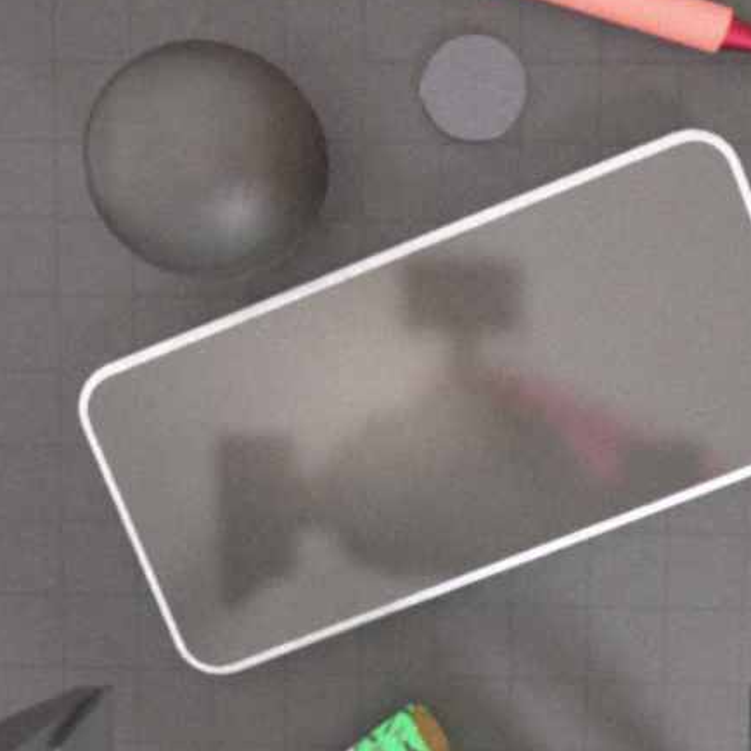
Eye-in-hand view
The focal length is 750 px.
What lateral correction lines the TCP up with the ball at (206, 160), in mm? 35 mm left
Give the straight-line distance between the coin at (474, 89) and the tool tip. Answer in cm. 12.1 cm
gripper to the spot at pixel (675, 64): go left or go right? Right
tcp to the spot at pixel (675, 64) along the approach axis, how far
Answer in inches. 1.4 in
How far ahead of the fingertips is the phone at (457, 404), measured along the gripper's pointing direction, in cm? 3.1 cm
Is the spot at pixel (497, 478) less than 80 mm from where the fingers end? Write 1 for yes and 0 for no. 1
